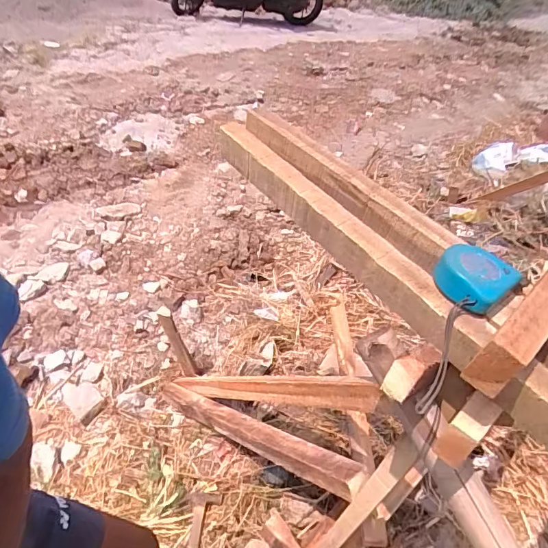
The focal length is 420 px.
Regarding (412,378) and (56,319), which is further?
(56,319)

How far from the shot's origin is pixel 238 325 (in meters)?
1.755

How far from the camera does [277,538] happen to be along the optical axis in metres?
1.047

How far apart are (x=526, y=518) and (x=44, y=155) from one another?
2659 mm

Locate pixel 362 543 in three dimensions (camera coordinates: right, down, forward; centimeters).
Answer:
(20.7, 63.2, 99.1)

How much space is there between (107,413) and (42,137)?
1.841m

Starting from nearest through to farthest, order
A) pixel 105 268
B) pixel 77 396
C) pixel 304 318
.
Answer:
pixel 77 396, pixel 304 318, pixel 105 268

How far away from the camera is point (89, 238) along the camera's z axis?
1992mm

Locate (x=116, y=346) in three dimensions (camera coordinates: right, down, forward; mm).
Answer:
(-597, 277, 1604)

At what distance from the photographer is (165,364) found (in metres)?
1.600

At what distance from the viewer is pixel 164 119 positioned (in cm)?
271.8

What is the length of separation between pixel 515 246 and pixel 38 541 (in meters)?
2.475

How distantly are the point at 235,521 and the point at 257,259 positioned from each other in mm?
1148

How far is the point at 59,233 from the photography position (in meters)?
2.024

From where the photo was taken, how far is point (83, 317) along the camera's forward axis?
5.538 ft

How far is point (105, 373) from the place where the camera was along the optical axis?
1513mm

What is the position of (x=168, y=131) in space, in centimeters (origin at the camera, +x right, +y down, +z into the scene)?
(-66.2, -88.9, 264.0)

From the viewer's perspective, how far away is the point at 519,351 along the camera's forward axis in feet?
1.148

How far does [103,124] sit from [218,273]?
1.429m

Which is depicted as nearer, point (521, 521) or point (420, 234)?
point (420, 234)

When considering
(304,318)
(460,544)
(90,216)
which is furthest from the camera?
(90,216)

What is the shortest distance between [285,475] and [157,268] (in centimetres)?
108.9

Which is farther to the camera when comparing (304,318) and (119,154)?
(119,154)
